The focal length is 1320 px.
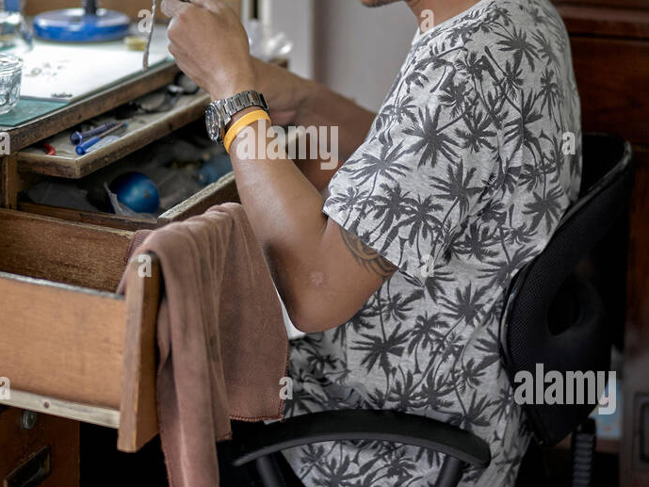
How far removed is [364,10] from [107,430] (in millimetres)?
1174

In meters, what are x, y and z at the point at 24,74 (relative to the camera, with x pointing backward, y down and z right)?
(-2.33, -0.30, -0.54)

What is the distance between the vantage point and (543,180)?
1.79 meters

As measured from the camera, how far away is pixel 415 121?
1.68 meters

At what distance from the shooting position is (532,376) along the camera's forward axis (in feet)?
6.04

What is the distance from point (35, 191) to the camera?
2.09 meters

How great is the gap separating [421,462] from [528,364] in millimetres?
204

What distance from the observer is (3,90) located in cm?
204

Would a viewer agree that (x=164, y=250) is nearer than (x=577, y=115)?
Yes

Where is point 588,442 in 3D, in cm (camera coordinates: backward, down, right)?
(-217, 32, 43)

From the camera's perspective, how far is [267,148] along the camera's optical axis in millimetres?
1753

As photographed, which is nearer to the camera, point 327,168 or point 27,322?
point 27,322

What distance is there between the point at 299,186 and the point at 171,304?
29 centimetres

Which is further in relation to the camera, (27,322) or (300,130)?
(300,130)

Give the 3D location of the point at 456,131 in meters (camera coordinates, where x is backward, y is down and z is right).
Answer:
(-1.68, -0.14, 0.17)

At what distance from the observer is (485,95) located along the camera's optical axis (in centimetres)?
171

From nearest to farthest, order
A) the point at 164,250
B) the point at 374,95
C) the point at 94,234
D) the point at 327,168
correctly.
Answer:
1. the point at 164,250
2. the point at 94,234
3. the point at 327,168
4. the point at 374,95

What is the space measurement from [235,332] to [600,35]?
1.16m

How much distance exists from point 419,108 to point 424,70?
0.21 feet

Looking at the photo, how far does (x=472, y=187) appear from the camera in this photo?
5.63ft

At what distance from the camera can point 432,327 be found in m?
1.84

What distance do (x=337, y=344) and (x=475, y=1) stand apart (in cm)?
52

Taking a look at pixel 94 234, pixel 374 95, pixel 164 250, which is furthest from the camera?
pixel 374 95
